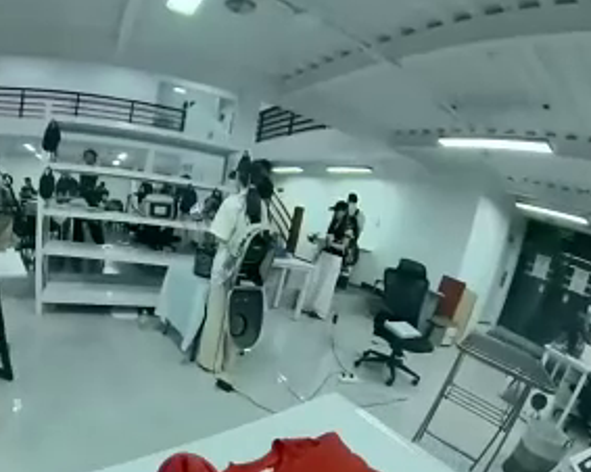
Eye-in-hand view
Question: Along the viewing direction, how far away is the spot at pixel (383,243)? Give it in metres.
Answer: About 6.42 m.

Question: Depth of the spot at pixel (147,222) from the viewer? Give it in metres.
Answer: About 2.76 m.

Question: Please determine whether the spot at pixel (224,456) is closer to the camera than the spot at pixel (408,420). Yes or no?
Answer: Yes.

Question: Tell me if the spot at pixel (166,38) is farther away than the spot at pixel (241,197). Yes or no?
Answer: Yes.

